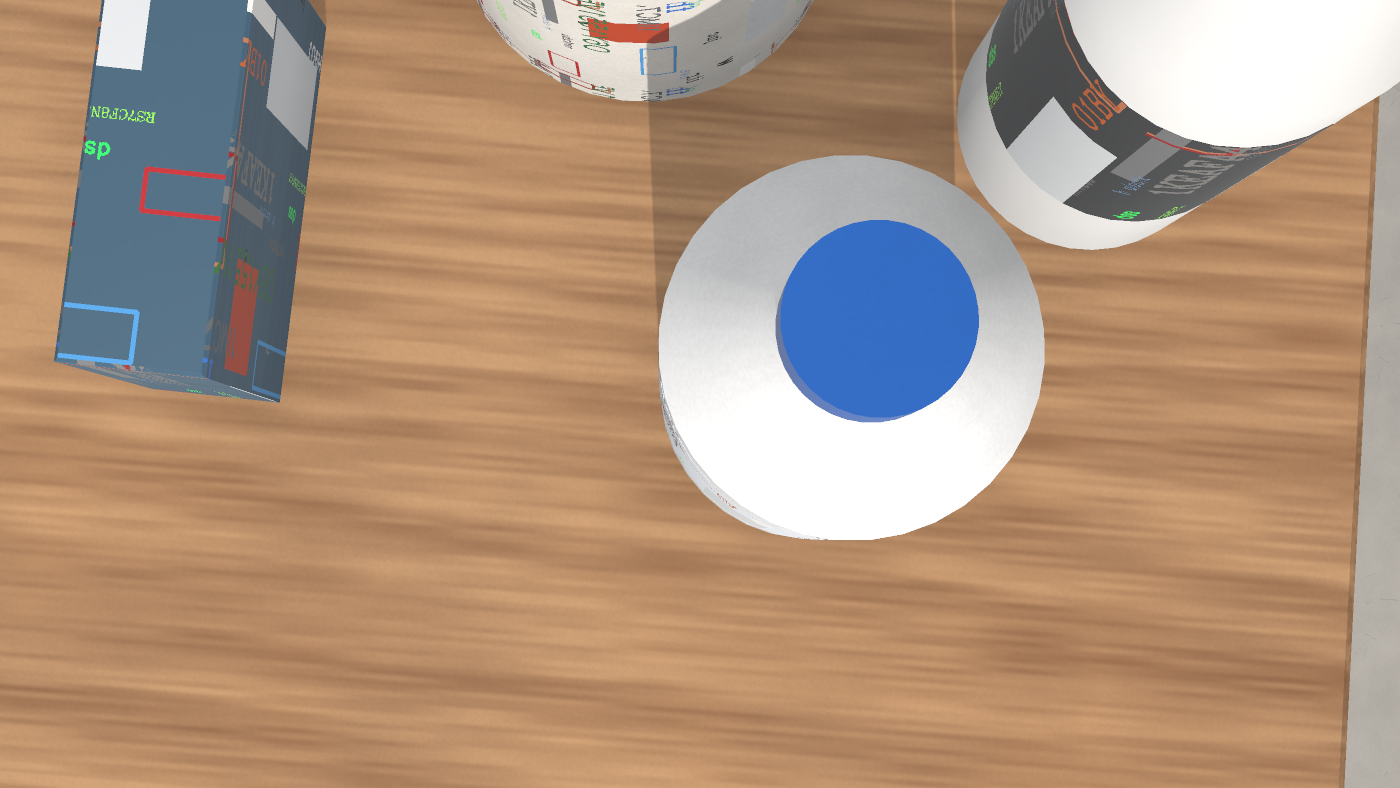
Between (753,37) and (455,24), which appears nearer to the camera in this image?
(753,37)

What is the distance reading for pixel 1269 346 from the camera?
0.430 metres

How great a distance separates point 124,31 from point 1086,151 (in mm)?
182

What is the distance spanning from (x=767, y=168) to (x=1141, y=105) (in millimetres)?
132

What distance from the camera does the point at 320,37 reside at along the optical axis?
42.6 cm

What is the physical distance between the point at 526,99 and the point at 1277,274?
0.175 m

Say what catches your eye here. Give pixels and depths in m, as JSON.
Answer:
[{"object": "box", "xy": [192, 194], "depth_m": 0.358}]

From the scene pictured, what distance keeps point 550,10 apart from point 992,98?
9.2cm

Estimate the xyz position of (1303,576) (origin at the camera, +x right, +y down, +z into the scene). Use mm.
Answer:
(135, 41, 427)

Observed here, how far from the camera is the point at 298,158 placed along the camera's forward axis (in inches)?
16.41

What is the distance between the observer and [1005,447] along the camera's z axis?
0.326 metres

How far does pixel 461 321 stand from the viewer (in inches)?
16.84

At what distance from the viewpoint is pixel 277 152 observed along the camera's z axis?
1.299 feet

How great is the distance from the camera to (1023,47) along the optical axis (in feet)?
1.159

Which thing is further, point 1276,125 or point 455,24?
point 455,24

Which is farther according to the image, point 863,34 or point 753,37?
point 863,34

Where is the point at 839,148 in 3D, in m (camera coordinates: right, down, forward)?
(0.032, -0.056, 0.432)

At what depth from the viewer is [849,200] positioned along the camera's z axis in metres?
0.317
